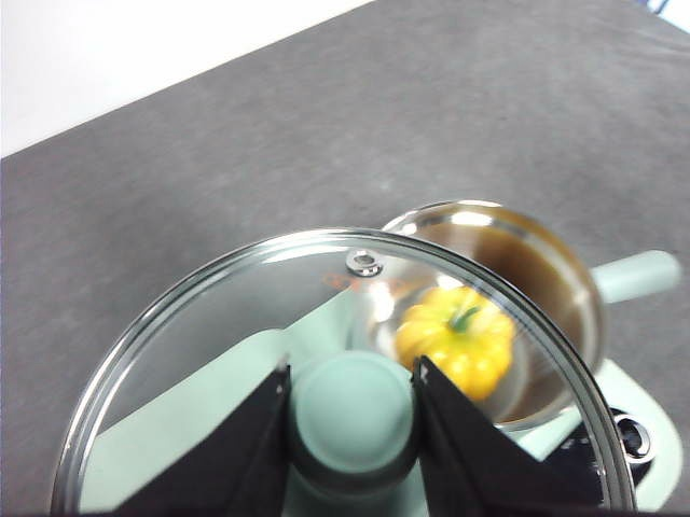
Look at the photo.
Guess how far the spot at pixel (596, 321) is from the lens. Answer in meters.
The spot at pixel (596, 321) is at a depth of 0.300 m.

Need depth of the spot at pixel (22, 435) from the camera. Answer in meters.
Seen from the camera, the spot at pixel (22, 435) lies at a depth of 0.378 m.

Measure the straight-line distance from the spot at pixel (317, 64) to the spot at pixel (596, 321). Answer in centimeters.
In the real scene, the spot at pixel (317, 64) and the spot at pixel (596, 321) are separated by 49.4 cm, point to point.

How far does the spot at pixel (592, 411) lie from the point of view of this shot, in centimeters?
The spot at pixel (592, 411) appears at a camera distance of 14.7 cm.

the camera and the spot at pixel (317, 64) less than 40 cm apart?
no

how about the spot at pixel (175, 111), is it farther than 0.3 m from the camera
yes

